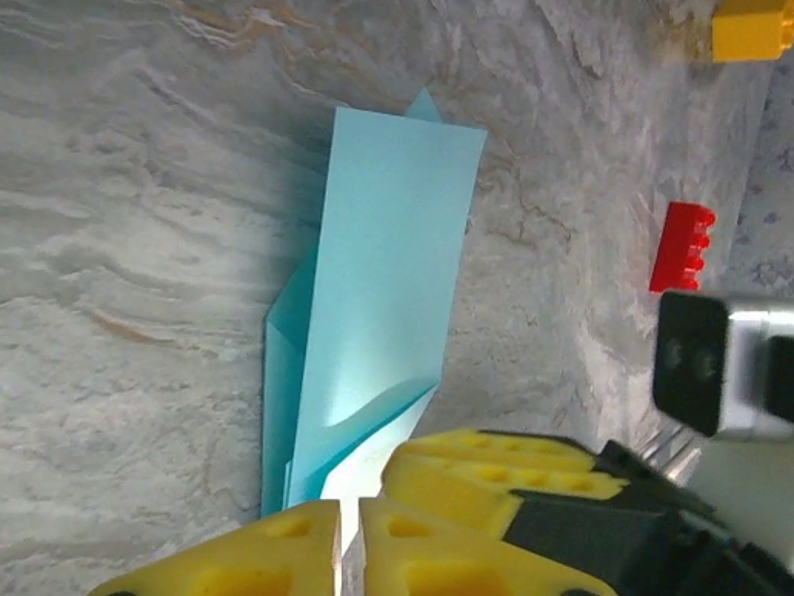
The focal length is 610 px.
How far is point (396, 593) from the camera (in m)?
0.064
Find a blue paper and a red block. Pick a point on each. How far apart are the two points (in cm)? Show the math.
Blue paper: at (356, 325), depth ≈ 19.6 cm
Red block: at (685, 241), depth ≈ 40.8 cm
Gap across the image ≈ 23.6 cm
Depth gap = 40.8 - 19.6 = 21.2 cm
Straight-line distance = √(gap across the image² + depth gap²) = √(23.6² + 21.2²) = 31.7 cm
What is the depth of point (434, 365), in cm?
24.1
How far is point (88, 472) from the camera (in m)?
0.149
